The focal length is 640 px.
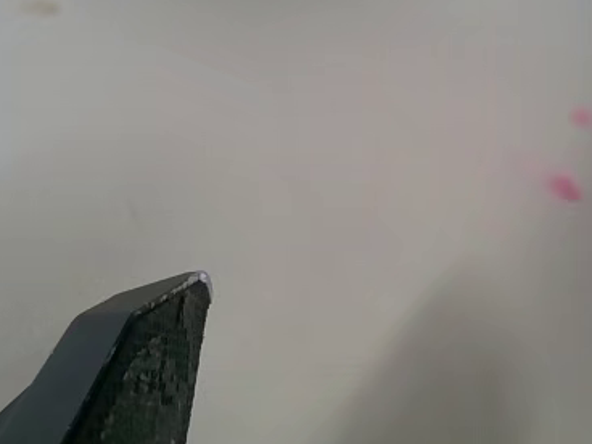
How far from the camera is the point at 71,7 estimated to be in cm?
20.5

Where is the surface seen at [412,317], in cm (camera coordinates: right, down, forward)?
(2.7, 2.2, 14.3)

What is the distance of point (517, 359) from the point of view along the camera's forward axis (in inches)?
5.32

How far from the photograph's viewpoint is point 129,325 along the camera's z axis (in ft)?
0.243

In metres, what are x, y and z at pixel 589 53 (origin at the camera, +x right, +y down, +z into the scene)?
(0.095, -0.055, 0.197)

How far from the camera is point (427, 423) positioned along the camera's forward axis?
0.421 feet

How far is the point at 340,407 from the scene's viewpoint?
131 mm

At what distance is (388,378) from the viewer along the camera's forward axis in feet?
0.440

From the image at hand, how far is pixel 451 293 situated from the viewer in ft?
0.478

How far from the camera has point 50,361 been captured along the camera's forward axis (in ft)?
0.230

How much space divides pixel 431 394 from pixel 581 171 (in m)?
0.080

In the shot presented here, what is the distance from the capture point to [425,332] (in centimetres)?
14.0

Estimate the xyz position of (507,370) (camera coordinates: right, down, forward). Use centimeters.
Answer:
(4.6, 3.2, 13.4)

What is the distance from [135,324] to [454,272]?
93 mm
